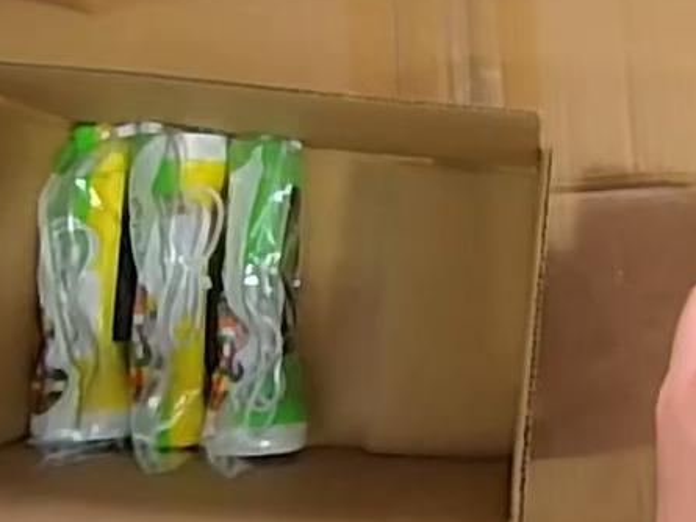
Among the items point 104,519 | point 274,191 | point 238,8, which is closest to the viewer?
point 104,519

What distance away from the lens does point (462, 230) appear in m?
0.544

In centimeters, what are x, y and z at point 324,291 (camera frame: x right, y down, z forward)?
(-1.2, 1.7, 56.7)

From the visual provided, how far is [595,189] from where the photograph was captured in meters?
0.543

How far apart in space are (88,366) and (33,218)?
8.1 centimetres

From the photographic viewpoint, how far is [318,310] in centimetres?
56.8

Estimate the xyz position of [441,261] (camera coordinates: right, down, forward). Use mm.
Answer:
(55, 0, 548)

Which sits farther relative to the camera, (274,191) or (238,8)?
(238,8)

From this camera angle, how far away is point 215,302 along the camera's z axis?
54.0 cm

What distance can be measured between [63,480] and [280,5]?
0.926ft

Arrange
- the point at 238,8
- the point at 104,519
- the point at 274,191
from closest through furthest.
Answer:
the point at 104,519
the point at 274,191
the point at 238,8

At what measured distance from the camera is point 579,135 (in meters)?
0.543

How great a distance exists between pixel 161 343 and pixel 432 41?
227 mm

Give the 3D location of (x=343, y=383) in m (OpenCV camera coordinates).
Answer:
(0.000, 0.069, 0.565)

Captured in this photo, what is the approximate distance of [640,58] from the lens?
540mm

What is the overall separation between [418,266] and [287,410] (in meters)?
0.105

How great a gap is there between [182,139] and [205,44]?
84mm

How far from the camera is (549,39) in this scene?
542 millimetres

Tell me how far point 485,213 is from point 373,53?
0.393 feet

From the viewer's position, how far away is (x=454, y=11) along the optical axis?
1.830 feet

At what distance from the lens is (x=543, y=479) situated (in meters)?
0.552
